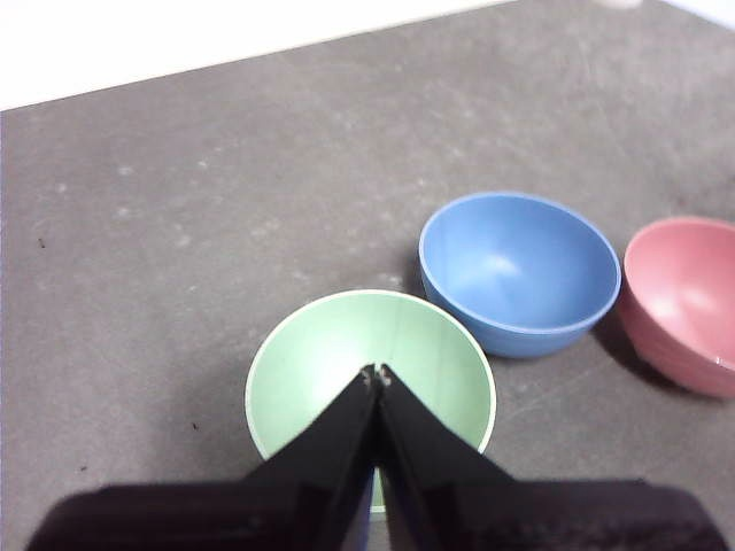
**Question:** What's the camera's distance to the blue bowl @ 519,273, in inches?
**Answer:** 18.1

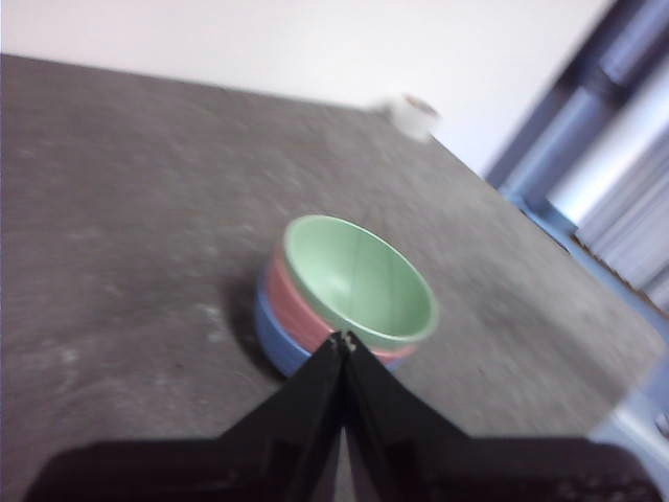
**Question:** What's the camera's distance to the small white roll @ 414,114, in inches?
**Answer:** 42.0

